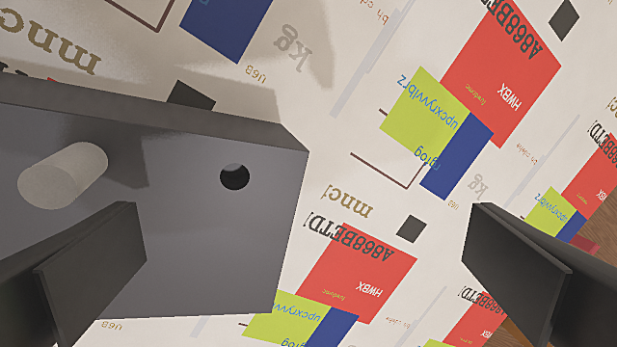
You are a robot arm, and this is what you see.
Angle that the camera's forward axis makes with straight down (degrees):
26 deg
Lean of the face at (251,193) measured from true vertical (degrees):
90 deg
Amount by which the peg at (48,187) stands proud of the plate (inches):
1.2 inches
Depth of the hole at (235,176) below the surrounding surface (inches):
0.6 inches
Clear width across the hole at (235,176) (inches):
0.6 inches
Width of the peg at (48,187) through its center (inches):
0.6 inches
